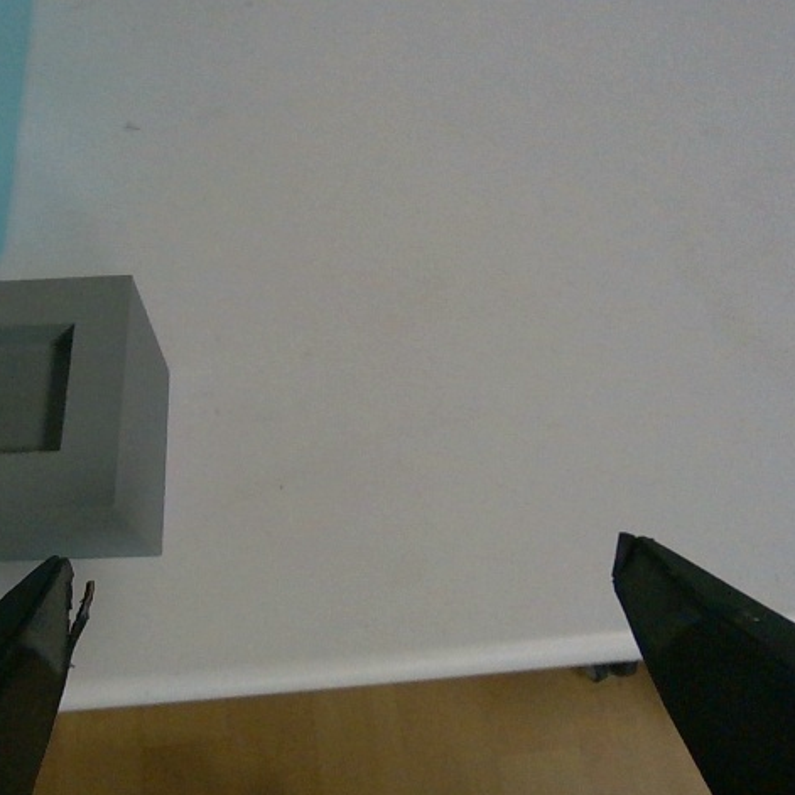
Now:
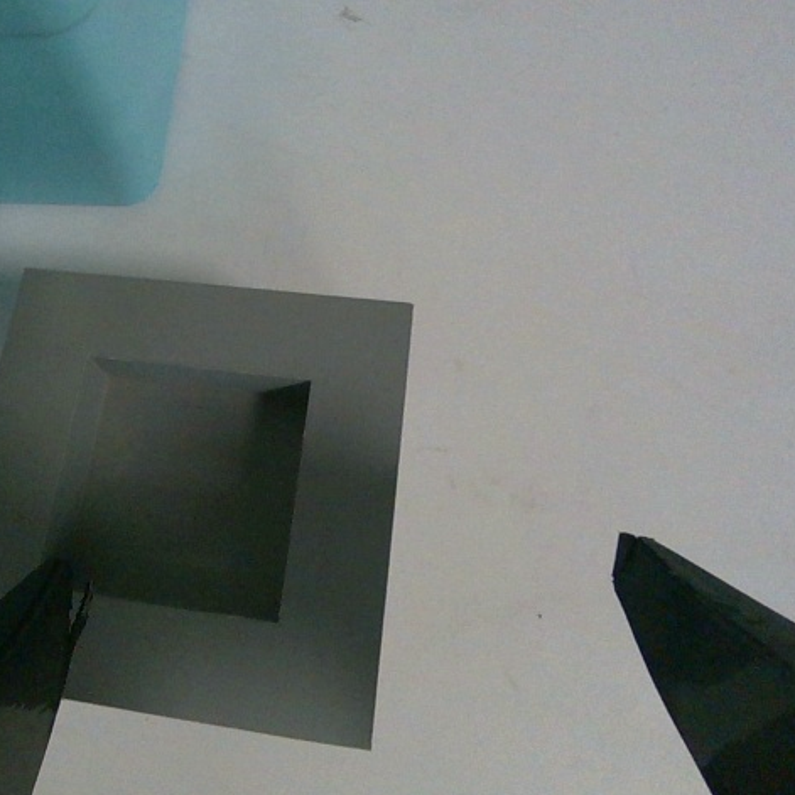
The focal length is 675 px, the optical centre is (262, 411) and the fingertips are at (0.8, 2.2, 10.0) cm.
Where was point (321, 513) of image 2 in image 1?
[83, 391]
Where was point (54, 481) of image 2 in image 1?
out of view
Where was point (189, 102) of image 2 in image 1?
[23, 193]
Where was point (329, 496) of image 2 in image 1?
[87, 381]
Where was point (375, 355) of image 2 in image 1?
[110, 304]
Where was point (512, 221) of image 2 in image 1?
[248, 244]
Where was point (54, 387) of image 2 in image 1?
out of view
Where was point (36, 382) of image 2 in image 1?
out of view
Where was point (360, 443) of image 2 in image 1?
[104, 351]
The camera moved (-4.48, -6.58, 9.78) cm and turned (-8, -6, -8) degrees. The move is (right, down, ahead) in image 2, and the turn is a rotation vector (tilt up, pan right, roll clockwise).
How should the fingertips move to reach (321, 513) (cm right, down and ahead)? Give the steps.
Match in image 1: (83, 391)
Lens distortion: small
Corrected for the turn = (83, 391) rotated by (8, 6, 8) degrees = (166, 277)
Parallax in y = 277 - 513 = -236 px
Pixels from centre = 277 - 411 = -134 px
Depth = (focal length * move down - pixels from centre * move ahead) / parallax = (675 * (-6.58) - (-134) * 9.78) / (-236) = (-4441.5 - (-1310.52)) / (-236) = -3130.98 / (-236) = 13.3 cm
Right of the camera = (x - centre x) * depth / focal length = (321 - 262) * 13.3 / 675 = 1.2 cm
Down from the camera = (y - centre y) * depth / focal length = (513 - 411) * 13.3 / 675 = 2.0 cm
From the fingertips = (right, down, depth) - fingertips = (1.2, 2.0, 13.3) - (0.8, 2.2, 10.0) = (0.4, -0.2, 3.3) cm
Between the fingers? no
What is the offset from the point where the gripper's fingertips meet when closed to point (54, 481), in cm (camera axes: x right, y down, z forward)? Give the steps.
Match in image 1: out of view, so can't triangulate
Estimated depth ≈ 13.9 cm
Right of the camera = (x - centre x) * depth / focal length = (54 - 262) * 13.9 / 675 = -4.3 cm
Down from the camera = (y - centre y) * depth / focal length = (481 - 411) * 13.9 / 675 = 1.4 cm
From the fingertips = (right, down, depth) - fingertips = (-4.3, 1.4, 13.9) - (0.8, 2.2, 10.0) = (-5.1, -0.8, 3.9) cm
Between the fingers? no
